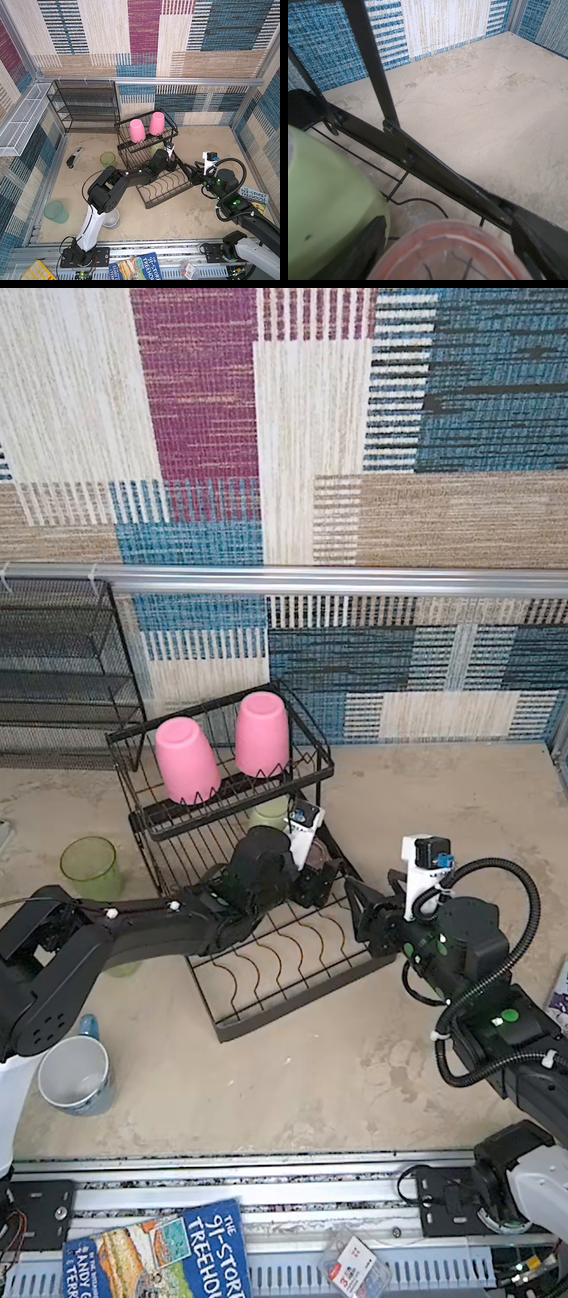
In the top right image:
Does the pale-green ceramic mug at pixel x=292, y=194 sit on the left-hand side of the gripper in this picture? Yes.
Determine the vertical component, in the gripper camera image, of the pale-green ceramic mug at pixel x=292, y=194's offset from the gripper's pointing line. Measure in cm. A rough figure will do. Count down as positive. -4
